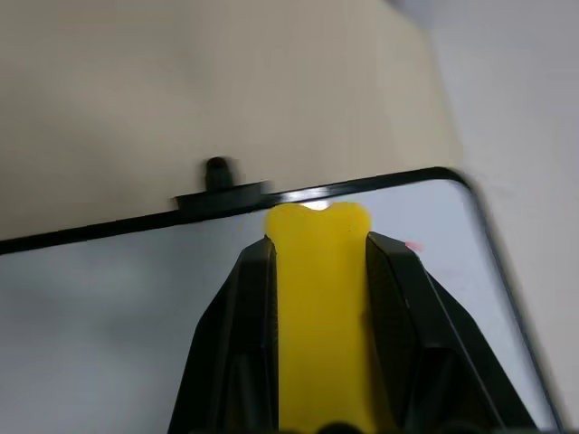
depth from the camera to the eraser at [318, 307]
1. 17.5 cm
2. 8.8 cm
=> 2.
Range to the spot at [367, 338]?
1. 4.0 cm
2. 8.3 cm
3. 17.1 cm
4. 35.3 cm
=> 2.
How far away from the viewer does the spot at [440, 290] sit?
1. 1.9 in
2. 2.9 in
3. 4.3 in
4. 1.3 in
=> 2.
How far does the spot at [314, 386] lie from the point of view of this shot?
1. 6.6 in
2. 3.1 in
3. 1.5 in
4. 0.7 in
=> 2.
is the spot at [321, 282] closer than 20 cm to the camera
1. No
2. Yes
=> 2.
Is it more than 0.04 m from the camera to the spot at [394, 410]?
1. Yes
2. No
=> 1.
